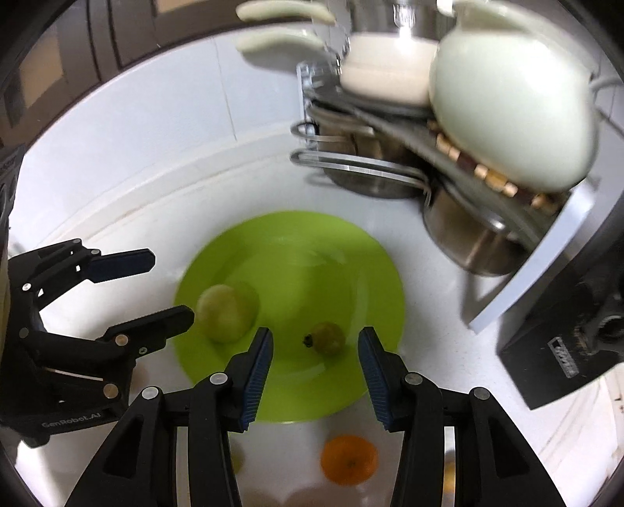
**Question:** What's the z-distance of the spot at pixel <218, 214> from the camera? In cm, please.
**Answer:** 31.8 cm

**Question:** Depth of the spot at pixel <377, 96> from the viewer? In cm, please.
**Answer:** 21.4 cm

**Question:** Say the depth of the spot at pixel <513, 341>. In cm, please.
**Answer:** 15.9 cm

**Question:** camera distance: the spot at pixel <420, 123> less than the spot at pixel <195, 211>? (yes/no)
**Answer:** Yes

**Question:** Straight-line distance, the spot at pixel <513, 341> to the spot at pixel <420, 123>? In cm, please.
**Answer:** 22.6 cm

